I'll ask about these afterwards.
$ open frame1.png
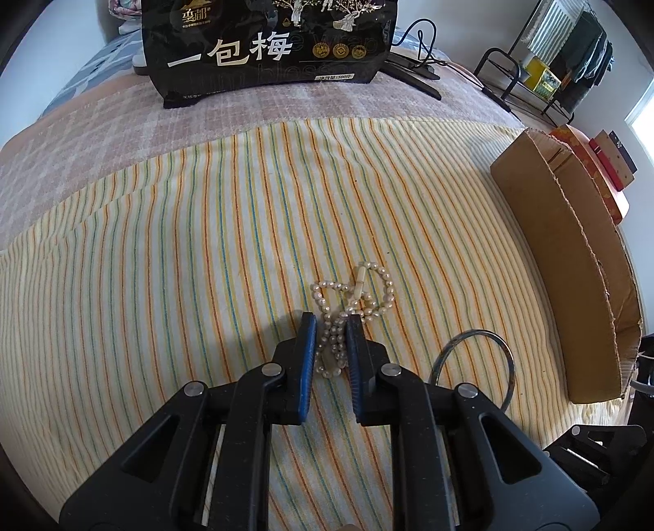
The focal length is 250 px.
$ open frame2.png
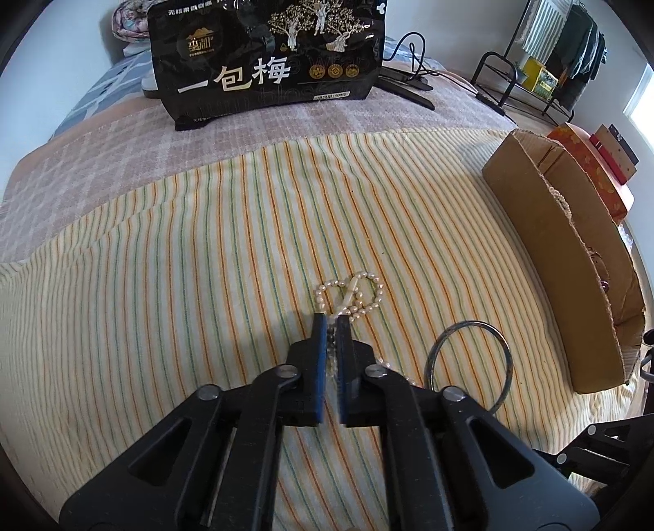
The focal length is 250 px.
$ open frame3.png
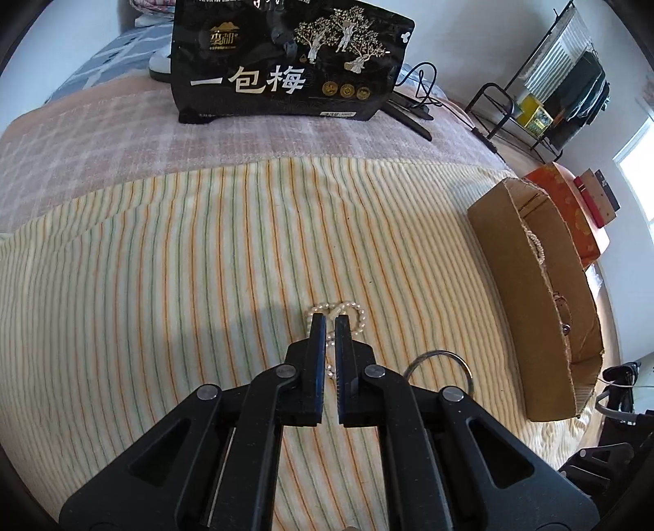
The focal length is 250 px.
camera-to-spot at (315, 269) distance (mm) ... 166
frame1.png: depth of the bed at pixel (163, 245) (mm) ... 119
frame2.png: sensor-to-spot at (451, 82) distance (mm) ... 375
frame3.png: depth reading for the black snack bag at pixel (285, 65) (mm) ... 183
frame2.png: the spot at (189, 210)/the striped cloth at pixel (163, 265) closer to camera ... striped cloth at pixel (163, 265)
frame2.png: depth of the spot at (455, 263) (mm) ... 163
